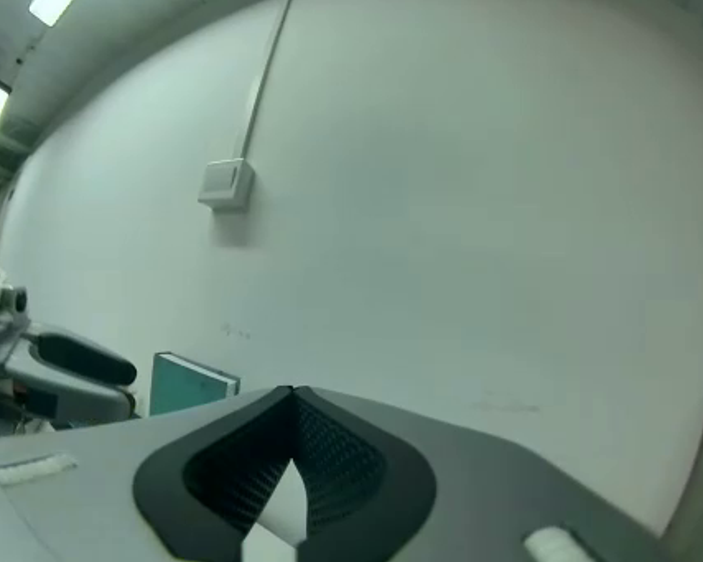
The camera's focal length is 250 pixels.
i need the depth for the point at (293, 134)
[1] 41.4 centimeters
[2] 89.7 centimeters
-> [1]
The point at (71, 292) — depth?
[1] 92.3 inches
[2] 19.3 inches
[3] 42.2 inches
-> [2]
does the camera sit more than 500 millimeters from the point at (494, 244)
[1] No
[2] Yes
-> [1]
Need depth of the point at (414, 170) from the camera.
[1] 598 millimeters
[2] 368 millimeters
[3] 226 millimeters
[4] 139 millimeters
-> [2]
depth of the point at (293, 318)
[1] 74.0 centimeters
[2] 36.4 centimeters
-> [2]
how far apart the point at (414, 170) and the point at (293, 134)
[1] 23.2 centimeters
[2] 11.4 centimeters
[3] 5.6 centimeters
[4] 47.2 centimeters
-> [1]
